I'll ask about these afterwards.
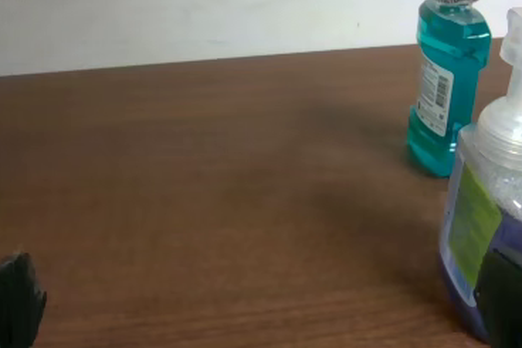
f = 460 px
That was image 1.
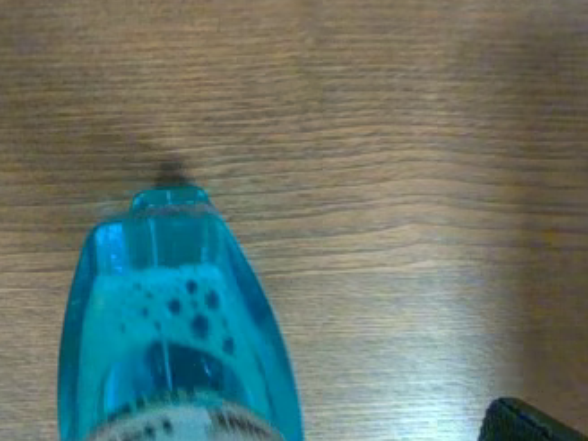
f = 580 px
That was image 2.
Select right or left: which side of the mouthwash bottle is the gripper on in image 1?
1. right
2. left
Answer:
2.
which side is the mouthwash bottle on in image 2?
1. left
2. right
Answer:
1.
